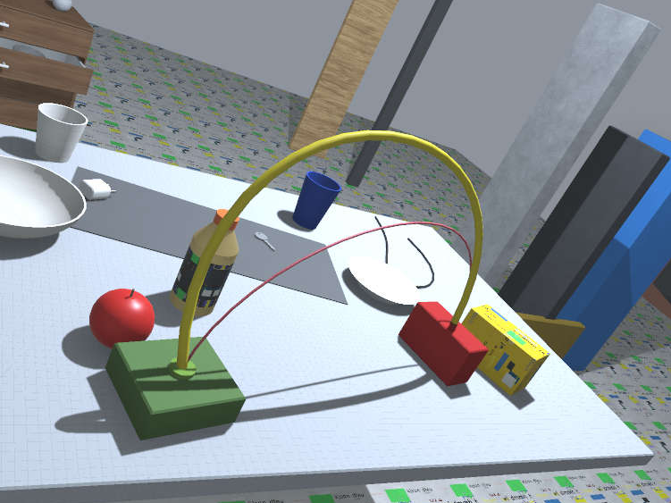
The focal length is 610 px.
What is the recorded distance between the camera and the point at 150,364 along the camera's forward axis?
0.631 metres

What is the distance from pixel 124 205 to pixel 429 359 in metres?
0.538

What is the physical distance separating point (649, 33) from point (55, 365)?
1810 mm

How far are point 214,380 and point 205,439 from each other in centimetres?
6.1

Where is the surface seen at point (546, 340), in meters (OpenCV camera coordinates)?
(0.828, 0.351, 2.419)

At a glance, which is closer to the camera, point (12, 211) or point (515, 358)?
point (12, 211)

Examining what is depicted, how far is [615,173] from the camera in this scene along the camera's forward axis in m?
2.215

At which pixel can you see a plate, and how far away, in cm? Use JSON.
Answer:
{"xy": [383, 281], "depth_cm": 115.1}

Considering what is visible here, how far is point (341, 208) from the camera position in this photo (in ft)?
4.614

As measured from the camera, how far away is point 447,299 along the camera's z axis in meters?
1.222

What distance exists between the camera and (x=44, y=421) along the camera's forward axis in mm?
564

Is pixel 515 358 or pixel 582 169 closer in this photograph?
pixel 515 358

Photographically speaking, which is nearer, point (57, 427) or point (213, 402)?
point (57, 427)

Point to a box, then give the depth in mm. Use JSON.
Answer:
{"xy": [505, 349], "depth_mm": 998}

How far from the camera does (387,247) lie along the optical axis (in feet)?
4.306

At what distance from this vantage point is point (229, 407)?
646 mm

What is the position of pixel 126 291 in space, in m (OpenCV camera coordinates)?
(-0.232, 0.045, 0.677)

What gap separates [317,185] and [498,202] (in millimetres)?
1104

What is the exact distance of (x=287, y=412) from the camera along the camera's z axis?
724 millimetres

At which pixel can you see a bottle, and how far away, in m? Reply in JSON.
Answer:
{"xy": [214, 271], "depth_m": 0.777}
